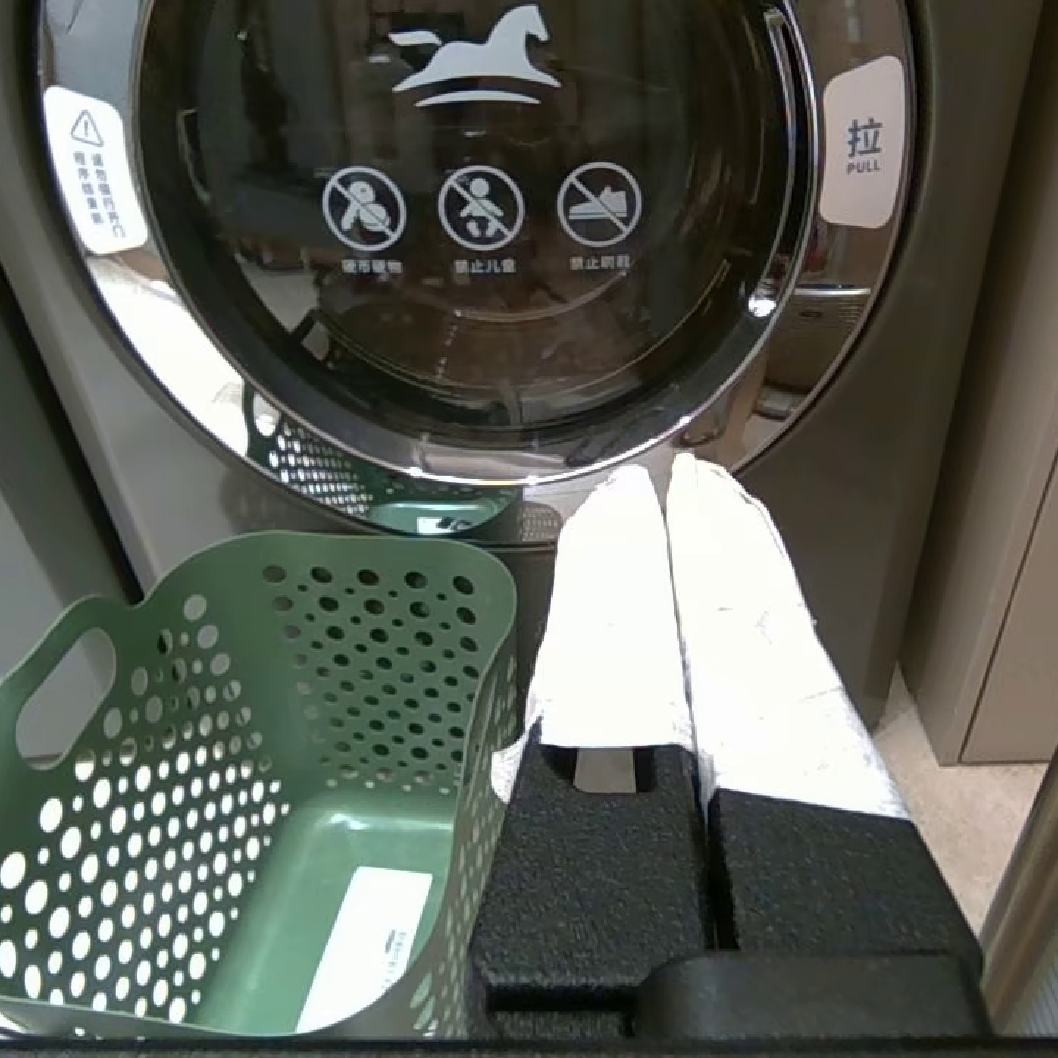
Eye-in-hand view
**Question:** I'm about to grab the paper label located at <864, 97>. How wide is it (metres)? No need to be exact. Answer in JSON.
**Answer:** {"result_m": 0.05}

